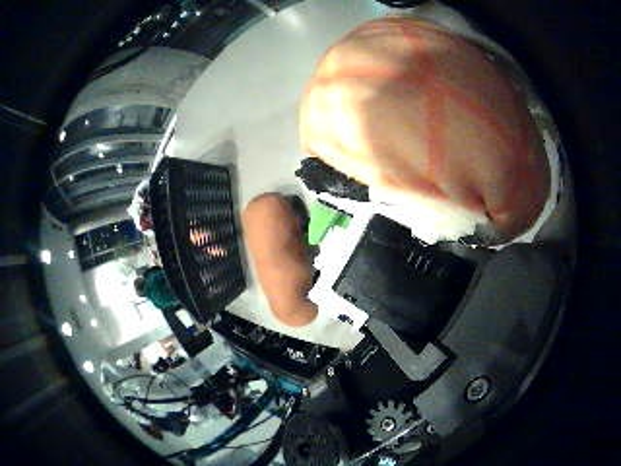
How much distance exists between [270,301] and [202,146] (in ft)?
1.474

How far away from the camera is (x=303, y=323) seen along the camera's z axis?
0.622 ft

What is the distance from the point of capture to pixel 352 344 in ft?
0.773

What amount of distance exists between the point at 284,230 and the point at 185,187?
7.75 inches

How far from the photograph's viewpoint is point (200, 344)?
19.98 inches

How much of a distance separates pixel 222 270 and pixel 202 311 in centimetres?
9.6

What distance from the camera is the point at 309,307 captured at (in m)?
0.194

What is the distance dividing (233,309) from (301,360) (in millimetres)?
269

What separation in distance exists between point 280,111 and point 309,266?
0.265 metres

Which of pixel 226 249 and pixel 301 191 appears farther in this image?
pixel 226 249

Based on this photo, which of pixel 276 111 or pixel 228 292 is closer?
pixel 276 111

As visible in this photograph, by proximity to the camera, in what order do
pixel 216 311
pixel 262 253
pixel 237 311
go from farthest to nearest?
pixel 237 311 → pixel 216 311 → pixel 262 253

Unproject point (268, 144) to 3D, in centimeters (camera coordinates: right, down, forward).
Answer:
(-6.9, -15.0, 23.3)

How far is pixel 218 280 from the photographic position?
0.884 ft

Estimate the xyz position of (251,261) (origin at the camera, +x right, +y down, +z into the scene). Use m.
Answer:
(-0.128, 0.073, 0.315)

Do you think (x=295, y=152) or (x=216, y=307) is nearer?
(x=295, y=152)

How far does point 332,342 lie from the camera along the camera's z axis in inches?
10.10

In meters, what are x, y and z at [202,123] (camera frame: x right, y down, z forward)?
(-0.322, -0.325, 0.319)

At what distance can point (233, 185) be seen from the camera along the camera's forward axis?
11.53 inches

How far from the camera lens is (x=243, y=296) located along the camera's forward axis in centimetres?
36.6

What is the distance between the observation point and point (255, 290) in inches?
13.10

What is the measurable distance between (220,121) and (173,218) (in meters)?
0.275

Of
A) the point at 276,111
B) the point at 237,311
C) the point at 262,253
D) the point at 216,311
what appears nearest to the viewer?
the point at 262,253
